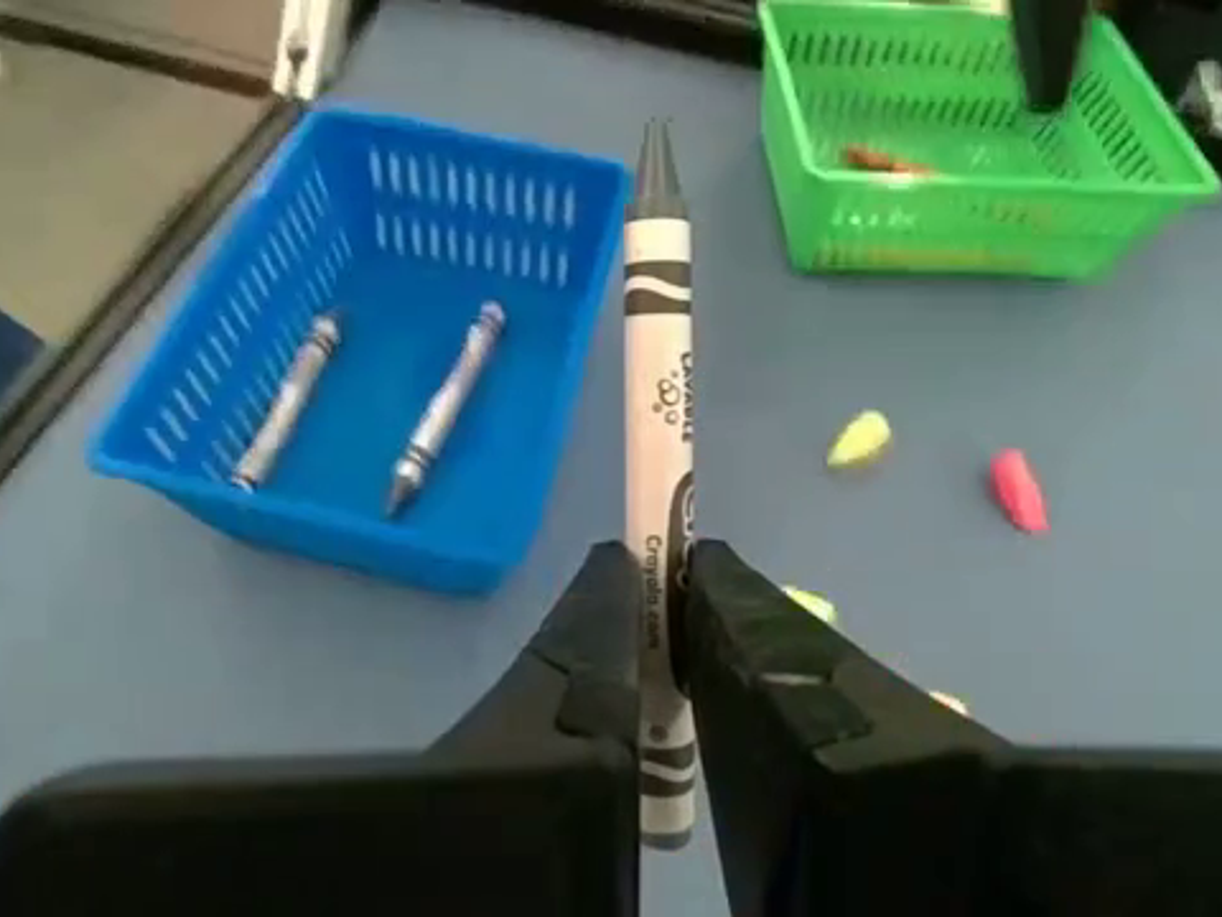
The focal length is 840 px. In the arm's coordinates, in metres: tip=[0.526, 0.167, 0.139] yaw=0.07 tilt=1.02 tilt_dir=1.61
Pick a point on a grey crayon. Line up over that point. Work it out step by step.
Grey crayon: pixel (655, 421)
Spot straight below the gripper: (600, 843)
Offset right in the picture ≈ -0.003 m
Offset up in the picture ≈ 0.014 m
Picture right, in the arm's axes = (cos(yaw), sin(yaw)) = (cos(0.07), sin(0.07)) = (0.998, 0.070)
Picture up, in the arm's axes = (-sin(yaw), cos(yaw)) = (-0.070, 0.998)
Move = offset right × picture right + offset up × picture up = -0.003 × (0.998, 0.070) + 0.014 × (-0.070, 0.998) = (-0.004, 0.014) m
New position = tip + move = (0.526, 0.167) + (-0.004, 0.014) = (0.522, 0.181) m
Length of the move = √((-0.004)² + 0.014²) = 0.015 m
Lined up already (within 0.02 m)? 0.015 < 0.02, so yes
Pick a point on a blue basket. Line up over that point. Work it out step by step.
Blue basket: pixel (355, 345)
Spot straight below the gripper: (600, 843)
Offset right in the picture ≈ -0.087 m
Offset up in the picture ≈ 0.159 m
Picture right, in the arm's axes = (cos(yaw), sin(yaw)) = (cos(0.07), sin(0.07)) = (0.998, 0.070)
Picture up, in the arm's axes = (-sin(yaw), cos(yaw)) = (-0.070, 0.998)
Move = offset right × picture right + offset up × picture up = -0.087 × (0.998, 0.070) + 0.159 × (-0.070, 0.998) = (-0.098, 0.153) m
New position = tip + move = (0.526, 0.167) + (-0.098, 0.153) = (0.428, 0.320) m
Length of the move = √((-0.098)² + 0.153²) = 0.182 m
Lined up already (within 0.02 m)? 0.182 ≥ 0.02, so no
